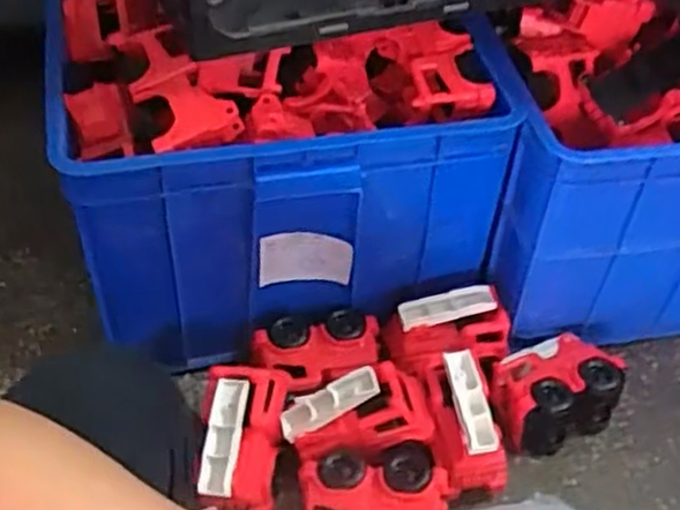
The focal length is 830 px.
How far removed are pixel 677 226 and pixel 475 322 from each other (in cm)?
26.4

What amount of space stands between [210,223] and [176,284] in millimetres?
117

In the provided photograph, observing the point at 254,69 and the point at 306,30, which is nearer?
the point at 306,30

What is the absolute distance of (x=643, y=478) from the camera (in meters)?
1.004

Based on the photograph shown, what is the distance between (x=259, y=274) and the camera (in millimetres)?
997

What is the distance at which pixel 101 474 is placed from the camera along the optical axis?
1.373 feet

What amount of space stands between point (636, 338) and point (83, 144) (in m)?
0.756

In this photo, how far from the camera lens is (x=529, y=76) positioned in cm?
92.2

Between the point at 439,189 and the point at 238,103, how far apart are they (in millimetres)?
248

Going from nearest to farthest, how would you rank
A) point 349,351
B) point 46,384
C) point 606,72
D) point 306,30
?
point 46,384
point 306,30
point 606,72
point 349,351

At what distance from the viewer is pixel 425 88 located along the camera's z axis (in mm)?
968

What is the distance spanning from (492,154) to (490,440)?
0.314m

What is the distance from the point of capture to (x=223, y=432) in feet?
2.898

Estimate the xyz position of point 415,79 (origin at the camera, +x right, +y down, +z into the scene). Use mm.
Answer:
(88, -205, 959)

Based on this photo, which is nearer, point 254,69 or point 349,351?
point 254,69

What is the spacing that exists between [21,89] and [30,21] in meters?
0.113

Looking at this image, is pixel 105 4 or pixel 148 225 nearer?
pixel 148 225

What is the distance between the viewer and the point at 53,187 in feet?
4.611

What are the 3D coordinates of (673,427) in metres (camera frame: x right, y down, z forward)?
(0.424, 0.219, 1.052)

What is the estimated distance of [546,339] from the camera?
108.2 centimetres

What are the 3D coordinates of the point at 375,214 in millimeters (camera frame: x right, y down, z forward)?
(43, -49, 990)

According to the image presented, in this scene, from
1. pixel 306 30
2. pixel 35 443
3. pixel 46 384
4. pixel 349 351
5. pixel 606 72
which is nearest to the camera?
pixel 35 443

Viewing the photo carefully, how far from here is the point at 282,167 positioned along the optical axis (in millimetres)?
846
